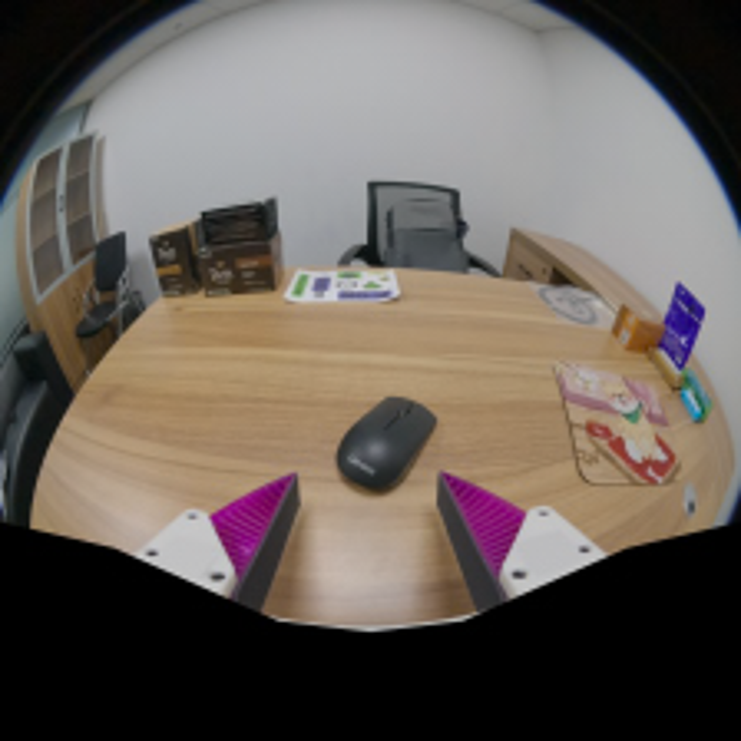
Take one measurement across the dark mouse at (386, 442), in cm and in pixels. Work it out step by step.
Real size ≈ 5.5 cm
Edge pixels: (357, 423), (412, 459)
Size in pixels = √((412 − 357)² + (459 − 423)²) = 66 px
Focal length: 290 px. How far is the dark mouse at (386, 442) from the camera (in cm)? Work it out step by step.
Depth = focal length × real size ÷ size in pixels = 290 × 5.5 ÷ 66 = 24.2 cm
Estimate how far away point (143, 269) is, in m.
1.57
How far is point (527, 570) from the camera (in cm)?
6.1
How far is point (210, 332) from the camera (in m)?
0.39
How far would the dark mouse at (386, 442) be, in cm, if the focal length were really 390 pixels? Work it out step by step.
Depth = focal length × real size ÷ size in pixels = 390 × 5.5 ÷ 66 = 32.5 cm
